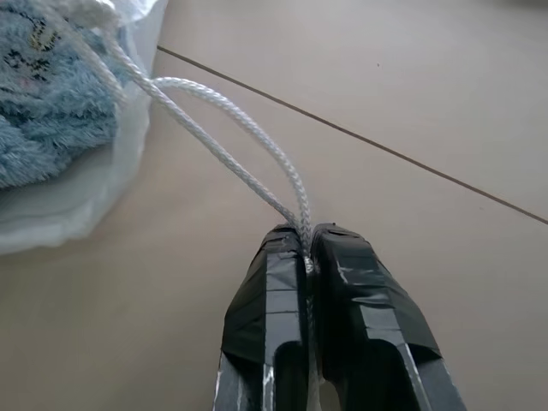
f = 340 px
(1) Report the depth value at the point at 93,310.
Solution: 9.2 cm
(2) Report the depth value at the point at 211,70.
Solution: 15.0 cm
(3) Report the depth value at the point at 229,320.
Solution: 6.2 cm
